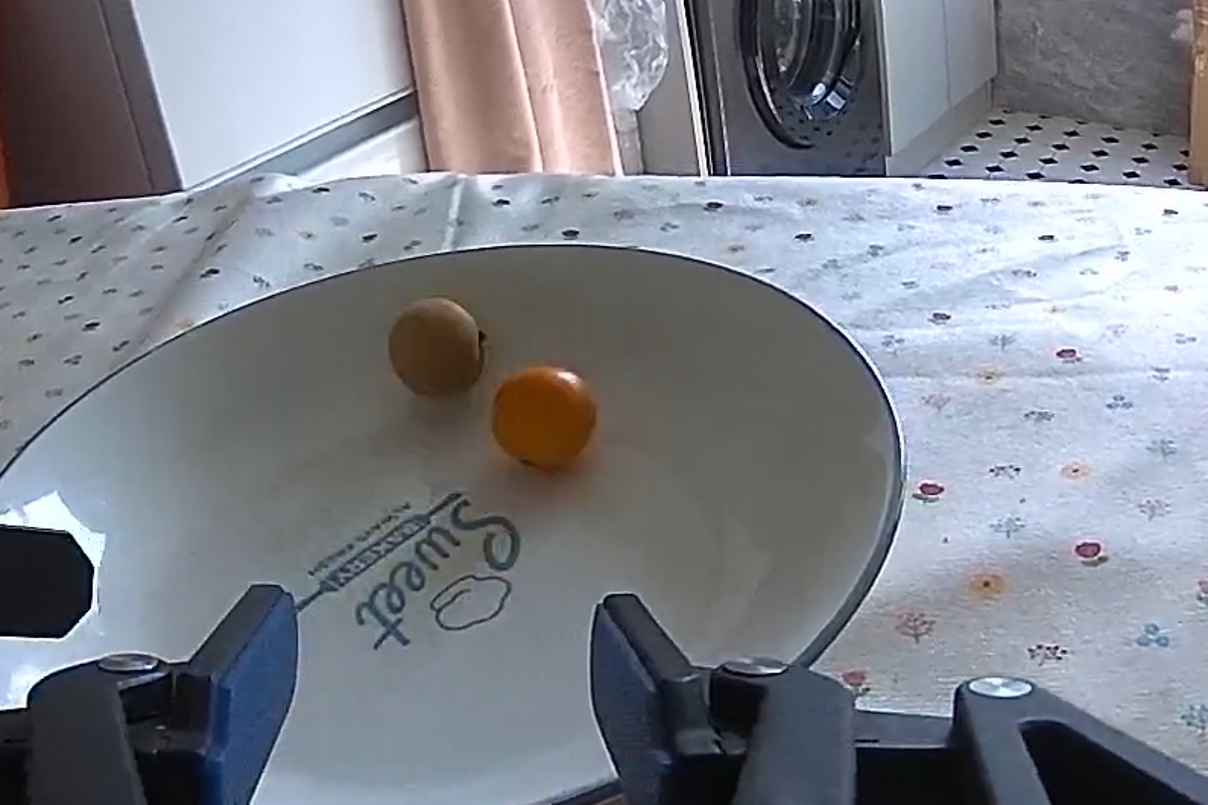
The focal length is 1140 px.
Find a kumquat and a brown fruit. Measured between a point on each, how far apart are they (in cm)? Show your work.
Kumquat: pixel (541, 415), depth ~ 27.5 cm
Brown fruit: pixel (436, 344), depth ~ 30.4 cm
Difference across the image ~ 3.1 cm
Depth difference = 30.4 - 27.5 = 2.9 cm
Total distance = sqrt(difference across the image**2 + depth difference**2) = sqrt(3.1**2 + 2.9**2) = 4.2 cm
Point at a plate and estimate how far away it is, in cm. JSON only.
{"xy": [845, 538], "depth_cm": 19.7}
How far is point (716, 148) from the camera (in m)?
1.70
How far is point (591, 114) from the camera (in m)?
1.36
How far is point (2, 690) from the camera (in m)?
0.20
